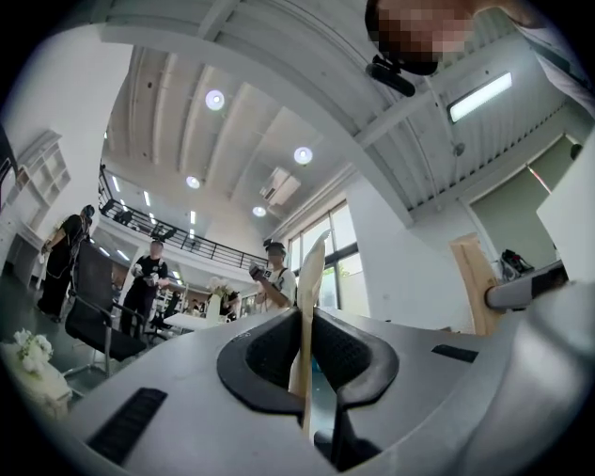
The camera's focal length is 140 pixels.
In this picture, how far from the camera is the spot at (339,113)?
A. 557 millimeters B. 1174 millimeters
B.
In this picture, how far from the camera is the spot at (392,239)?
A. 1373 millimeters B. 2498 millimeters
B.
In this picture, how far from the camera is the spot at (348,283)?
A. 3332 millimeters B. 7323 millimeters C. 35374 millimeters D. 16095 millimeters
A.
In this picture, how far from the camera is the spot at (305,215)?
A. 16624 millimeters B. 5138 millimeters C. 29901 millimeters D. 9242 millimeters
B.
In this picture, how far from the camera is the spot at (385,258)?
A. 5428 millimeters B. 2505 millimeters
B.
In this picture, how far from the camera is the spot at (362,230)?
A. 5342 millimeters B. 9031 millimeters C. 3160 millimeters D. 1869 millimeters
C.
